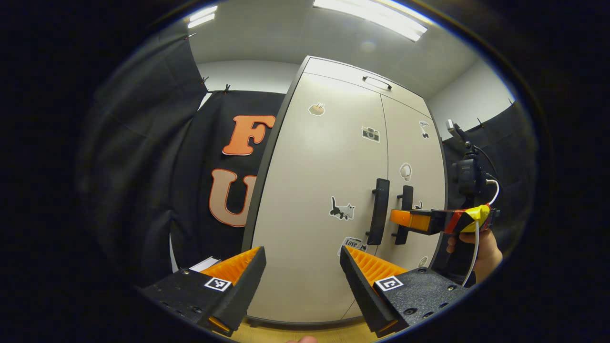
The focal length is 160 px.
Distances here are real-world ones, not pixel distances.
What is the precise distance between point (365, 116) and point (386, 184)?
209 millimetres

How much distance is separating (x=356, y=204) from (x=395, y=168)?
0.144m

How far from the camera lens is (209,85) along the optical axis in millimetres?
1509

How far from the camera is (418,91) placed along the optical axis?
1667 mm

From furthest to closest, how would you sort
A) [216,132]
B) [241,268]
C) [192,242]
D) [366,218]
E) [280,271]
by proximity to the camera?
[216,132] > [192,242] > [366,218] > [280,271] > [241,268]

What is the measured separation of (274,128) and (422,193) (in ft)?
1.312

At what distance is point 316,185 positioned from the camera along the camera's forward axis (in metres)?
0.280

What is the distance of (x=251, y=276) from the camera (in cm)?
9.2

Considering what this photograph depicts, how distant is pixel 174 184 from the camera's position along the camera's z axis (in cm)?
61.9

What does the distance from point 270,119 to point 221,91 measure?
1.817 ft

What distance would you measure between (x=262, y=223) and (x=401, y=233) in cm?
27.7

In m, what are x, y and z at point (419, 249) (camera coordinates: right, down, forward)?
(0.299, 0.225, 0.262)

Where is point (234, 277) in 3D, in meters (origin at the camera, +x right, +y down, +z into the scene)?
(-0.050, 0.086, 0.077)

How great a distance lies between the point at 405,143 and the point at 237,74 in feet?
7.804

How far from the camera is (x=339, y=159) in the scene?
0.987ft

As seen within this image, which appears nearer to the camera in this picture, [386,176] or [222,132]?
[386,176]

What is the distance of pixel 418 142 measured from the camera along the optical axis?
34.9 centimetres

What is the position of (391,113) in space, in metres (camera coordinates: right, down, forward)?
(0.263, -0.205, 0.368)

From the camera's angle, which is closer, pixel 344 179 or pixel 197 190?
pixel 344 179

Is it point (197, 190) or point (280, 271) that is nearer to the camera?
point (280, 271)

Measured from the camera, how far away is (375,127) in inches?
13.39

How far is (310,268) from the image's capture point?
23.5cm

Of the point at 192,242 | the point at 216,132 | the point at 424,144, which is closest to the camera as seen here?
the point at 424,144
